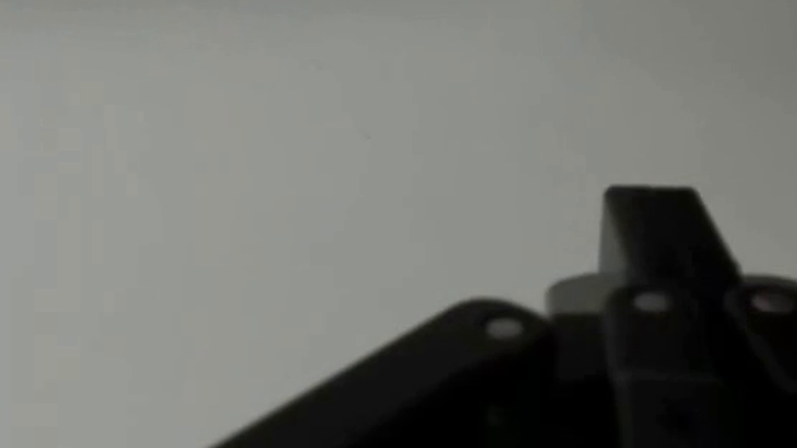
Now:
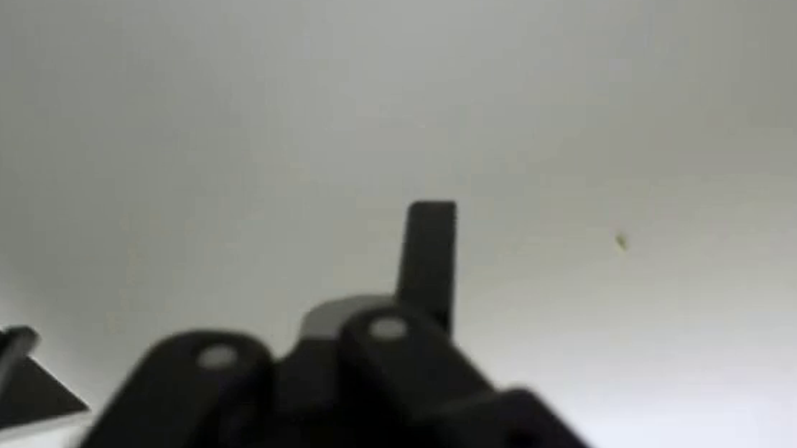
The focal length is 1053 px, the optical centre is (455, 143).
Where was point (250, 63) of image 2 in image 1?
[184, 386]
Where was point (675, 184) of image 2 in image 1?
out of view
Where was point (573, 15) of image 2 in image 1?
hidden
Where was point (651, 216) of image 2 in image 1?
out of view
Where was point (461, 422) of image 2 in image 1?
on the gripper
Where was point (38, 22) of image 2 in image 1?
out of view
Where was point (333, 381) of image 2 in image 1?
on the gripper
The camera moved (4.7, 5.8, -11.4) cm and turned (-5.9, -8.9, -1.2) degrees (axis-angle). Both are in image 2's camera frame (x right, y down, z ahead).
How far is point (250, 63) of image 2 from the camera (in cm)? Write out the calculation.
In image 1: (184, 386)
Lens distortion: small
Corrected for the turn = (184, 386) rotated by (5.9, 8.9, 1.2) degrees = (353, 265)
Disparity in y = 265 − 63 = 202 px
Pixels from centre = 265 − 143 = 122 px
Depth = (focal length × move down − pixels from centre × move ahead) / disparity = (1053 × 5.8 − 122 × (-11.4)) / 202 = (6107.4 − (-1390.8)) / 202 = 7498.2 / 202 = 37.1 cm
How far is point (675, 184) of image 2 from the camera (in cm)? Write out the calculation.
In image 1: out of view, so can't triangulate
Estimated depth ≈ 35.6 cm
